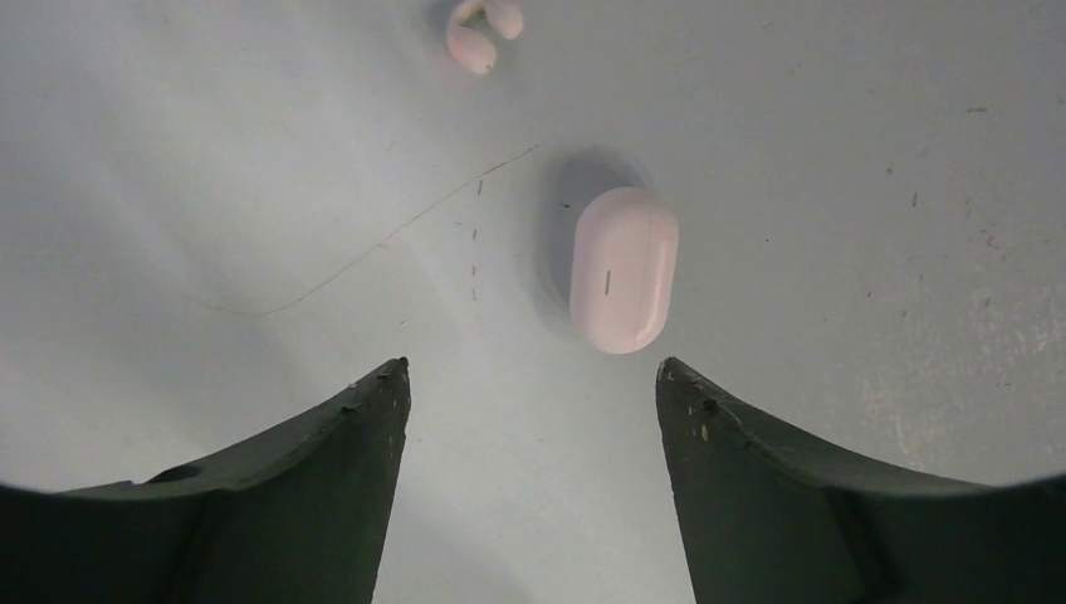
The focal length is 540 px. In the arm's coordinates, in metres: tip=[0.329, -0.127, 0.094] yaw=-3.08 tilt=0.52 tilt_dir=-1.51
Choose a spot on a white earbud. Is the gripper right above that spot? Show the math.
White earbud: at (472, 49)
Spot straight below the gripper: (532, 277)
Gap right in the picture ≈ -0.021 m
Gap up in the picture ≈ 0.086 m
Picture right, in the arm's axes = (cos(yaw), sin(yaw)) = (cos(-3.08), sin(-3.08)) = (-0.998, -0.062)
Picture up, in the arm's axes = (-sin(yaw), cos(yaw)) = (0.062, -0.998)
Move = gap right · picture right + gap up · picture up = -0.021 · (-0.998, -0.062) + 0.086 · (0.062, -0.998) = (0.026, -0.085) m
Target = tip + move = (0.329, -0.127) + (0.026, -0.085) = (0.355, -0.212) m
Distance to move = √(0.026² + (-0.085)²) = 0.089 m
Lined up (within 0.02 m)? 0.089 ≥ 0.02, so no
